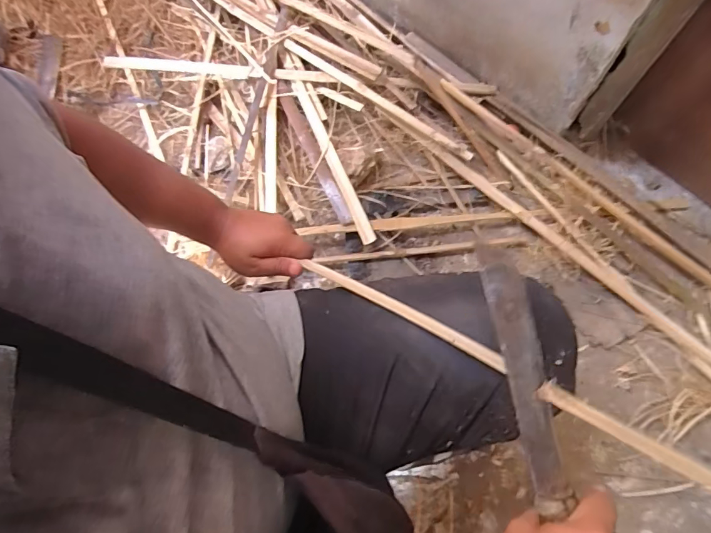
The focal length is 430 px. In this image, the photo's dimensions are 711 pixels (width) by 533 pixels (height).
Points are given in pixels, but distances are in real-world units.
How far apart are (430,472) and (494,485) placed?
0.110m

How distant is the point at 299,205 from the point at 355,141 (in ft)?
0.663

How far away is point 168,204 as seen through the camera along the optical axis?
18.81 inches

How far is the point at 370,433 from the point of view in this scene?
403mm

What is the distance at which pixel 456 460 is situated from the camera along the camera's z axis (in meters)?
0.737

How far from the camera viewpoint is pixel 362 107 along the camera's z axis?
0.957 metres

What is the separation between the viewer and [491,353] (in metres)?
0.398

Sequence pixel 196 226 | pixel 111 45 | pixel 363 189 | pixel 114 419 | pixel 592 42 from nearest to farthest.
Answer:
pixel 114 419 < pixel 196 226 < pixel 592 42 < pixel 363 189 < pixel 111 45

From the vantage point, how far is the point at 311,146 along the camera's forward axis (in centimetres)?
93.6

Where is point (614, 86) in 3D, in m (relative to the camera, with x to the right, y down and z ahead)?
(0.462, -0.322, 0.769)

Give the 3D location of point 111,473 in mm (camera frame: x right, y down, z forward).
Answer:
(-129, 110, 229)

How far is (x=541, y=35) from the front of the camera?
0.796 m

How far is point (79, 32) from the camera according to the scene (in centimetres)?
108.3

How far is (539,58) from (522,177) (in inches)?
8.89

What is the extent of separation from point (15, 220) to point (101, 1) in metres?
1.196

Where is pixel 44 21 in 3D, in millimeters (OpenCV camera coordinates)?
(-788, -621, 1094)

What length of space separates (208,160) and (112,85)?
1.092 ft

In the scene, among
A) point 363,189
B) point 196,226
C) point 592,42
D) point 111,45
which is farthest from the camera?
point 111,45

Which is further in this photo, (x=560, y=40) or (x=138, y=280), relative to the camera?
(x=560, y=40)

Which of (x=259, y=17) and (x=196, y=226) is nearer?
(x=196, y=226)

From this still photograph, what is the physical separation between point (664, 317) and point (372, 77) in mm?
746

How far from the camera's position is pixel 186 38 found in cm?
105.6

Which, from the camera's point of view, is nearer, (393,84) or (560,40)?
(560,40)
